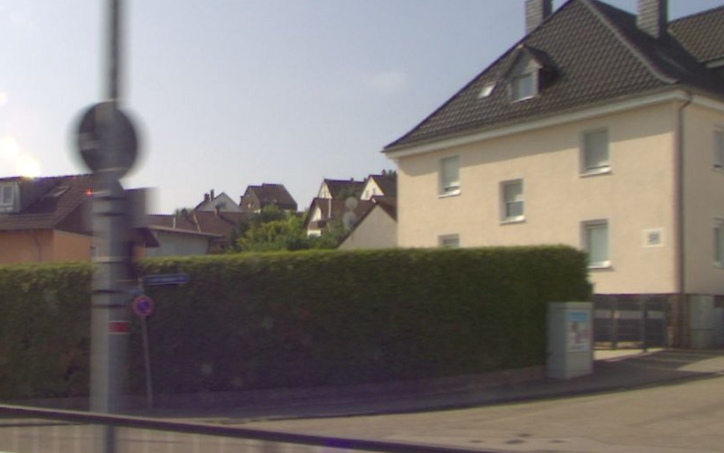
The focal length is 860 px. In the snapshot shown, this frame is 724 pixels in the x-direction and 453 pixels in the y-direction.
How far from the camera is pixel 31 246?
36486mm

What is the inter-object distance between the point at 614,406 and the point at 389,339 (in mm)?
4787

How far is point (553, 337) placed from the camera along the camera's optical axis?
21.1 m

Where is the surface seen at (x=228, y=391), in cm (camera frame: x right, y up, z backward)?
(-288, -342, -1831)

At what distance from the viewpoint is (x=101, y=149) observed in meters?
4.46

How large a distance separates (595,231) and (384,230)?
18129 mm

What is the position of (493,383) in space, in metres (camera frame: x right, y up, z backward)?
(2.83, -3.39, -20.07)

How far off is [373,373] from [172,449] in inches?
257

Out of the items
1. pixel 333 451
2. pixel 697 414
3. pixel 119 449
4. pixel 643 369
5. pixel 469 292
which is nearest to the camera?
pixel 333 451

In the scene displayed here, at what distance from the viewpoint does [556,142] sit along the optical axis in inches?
1154

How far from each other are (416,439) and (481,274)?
7361mm

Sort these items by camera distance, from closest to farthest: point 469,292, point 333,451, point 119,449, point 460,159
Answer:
point 333,451
point 119,449
point 469,292
point 460,159

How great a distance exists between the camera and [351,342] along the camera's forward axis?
18.7m

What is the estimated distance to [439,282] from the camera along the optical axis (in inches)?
773

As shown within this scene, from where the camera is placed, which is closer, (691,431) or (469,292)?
(691,431)

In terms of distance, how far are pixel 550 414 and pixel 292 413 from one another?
503cm

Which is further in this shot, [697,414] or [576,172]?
[576,172]

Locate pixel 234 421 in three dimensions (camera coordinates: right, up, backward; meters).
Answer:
(-2.52, -3.71, -16.78)

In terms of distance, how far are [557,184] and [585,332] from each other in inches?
338

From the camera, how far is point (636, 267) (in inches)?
1067

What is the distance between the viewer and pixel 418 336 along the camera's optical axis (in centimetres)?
1919

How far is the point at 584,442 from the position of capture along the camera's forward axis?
12.3m

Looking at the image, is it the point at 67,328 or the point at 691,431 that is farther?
the point at 67,328
